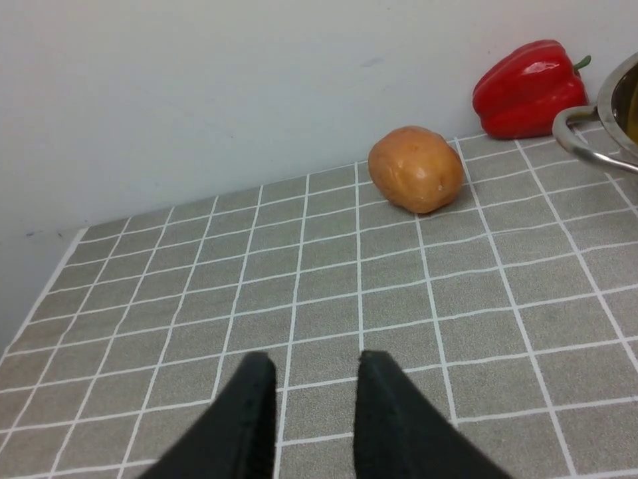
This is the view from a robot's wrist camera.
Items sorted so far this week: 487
1. How far is the spot at pixel (x=621, y=97) from where the picture was taken?
Roughly 41 centimeters
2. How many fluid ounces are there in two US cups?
16 fluid ounces
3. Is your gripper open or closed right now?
Open, with a gap between the fingers
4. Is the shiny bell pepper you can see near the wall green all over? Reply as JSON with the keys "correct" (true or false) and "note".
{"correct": false, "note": "The bell pepper is red; only its stem is green."}
5. Please tell me the depth of the spot at pixel (x=584, y=189) as seen from the camera.
Roughly 44 centimeters
6. What's the z-distance of the pot seen at (x=625, y=112) from the camera?
Roughly 41 centimeters
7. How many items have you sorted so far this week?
487 items
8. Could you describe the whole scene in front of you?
I'm looking at a grey tiled surface with pale grout lines, backed by a plain light wall. Towards the back there's a rounded orange-brown item and a bell pepper, with part of a metal container with a looped handle at the right edge. The dark fingers of my gripper show at the bottom.
9. What is the depth value of the spot at pixel (x=465, y=446)?
Roughly 8 centimeters
